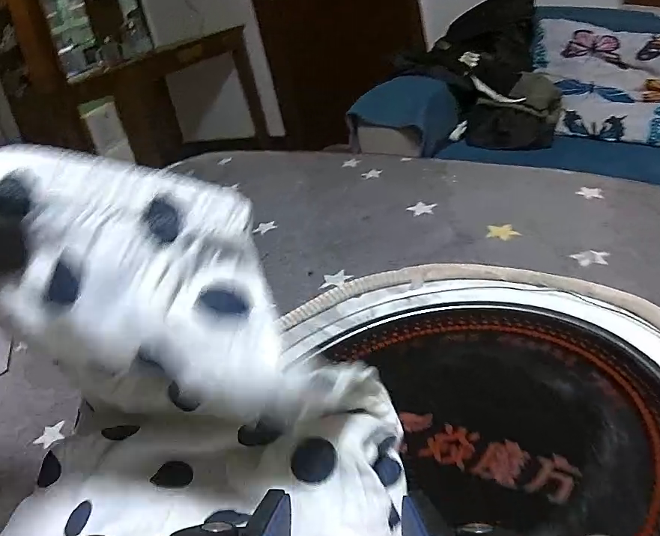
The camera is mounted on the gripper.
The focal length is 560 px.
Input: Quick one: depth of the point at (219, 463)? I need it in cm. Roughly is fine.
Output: 24
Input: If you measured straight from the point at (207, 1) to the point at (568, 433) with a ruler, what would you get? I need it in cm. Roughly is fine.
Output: 283
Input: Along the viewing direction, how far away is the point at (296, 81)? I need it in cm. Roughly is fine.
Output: 258
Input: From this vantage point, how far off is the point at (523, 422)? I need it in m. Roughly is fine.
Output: 0.25
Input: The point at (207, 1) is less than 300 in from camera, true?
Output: yes
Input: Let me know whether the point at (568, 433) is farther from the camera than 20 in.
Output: no
